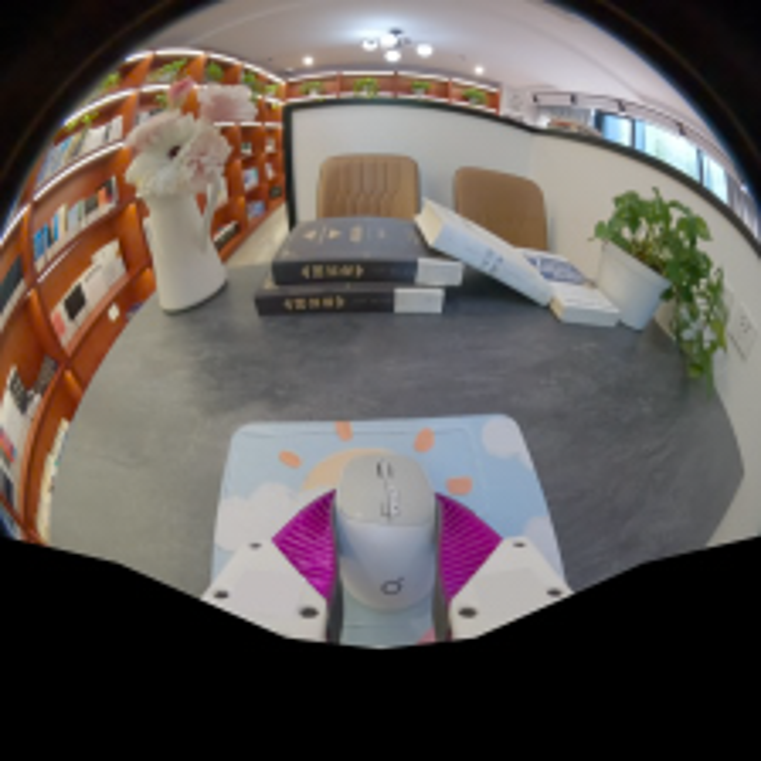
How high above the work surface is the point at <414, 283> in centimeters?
3.3 cm
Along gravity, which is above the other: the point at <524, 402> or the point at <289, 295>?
the point at <289, 295>
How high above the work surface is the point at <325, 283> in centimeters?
3.4 cm
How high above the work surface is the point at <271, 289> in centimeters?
3.3 cm
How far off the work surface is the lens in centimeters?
20.7 cm
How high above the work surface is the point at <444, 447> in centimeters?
0.0 cm
